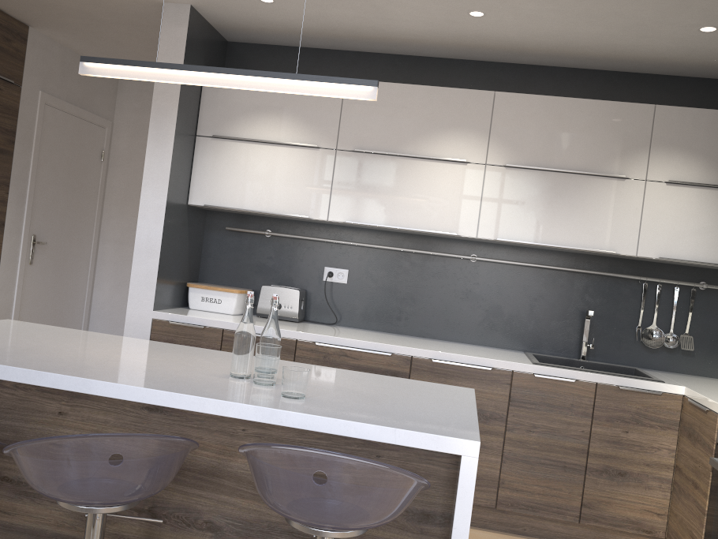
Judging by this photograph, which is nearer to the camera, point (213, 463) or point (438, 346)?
point (213, 463)

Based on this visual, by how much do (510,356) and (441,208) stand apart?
87 cm

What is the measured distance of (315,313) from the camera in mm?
4217

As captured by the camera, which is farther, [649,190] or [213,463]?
[649,190]

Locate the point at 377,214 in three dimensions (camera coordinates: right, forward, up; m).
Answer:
(0.10, 3.84, 0.30)

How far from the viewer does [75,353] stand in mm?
2197

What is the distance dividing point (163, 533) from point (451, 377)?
1.81 meters

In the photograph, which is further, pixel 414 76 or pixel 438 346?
pixel 414 76

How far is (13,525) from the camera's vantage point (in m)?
2.10

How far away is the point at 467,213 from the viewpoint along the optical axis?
149 inches

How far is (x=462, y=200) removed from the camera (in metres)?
3.78

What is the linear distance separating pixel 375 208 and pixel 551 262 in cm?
107

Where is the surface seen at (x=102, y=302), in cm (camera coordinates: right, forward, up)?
(-210, 570, -27)

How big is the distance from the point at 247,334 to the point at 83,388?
49 cm

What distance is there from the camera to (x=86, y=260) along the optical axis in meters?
5.55

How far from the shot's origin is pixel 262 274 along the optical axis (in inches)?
168

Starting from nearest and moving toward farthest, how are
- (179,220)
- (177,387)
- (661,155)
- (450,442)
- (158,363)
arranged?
(450,442)
(177,387)
(158,363)
(661,155)
(179,220)

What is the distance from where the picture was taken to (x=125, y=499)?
1.68 metres

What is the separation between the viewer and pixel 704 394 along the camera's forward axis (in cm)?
313

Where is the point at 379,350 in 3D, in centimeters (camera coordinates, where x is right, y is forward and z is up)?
(10, 355, -41)

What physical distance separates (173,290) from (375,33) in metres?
1.82

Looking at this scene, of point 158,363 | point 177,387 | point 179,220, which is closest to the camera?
point 177,387

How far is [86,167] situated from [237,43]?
6.01 feet
